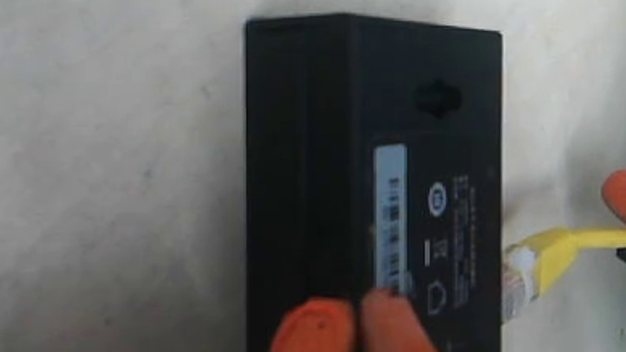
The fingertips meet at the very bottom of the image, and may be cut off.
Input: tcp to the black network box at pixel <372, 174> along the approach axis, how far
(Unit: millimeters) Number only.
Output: 13
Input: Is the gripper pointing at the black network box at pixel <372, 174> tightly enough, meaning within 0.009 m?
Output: no
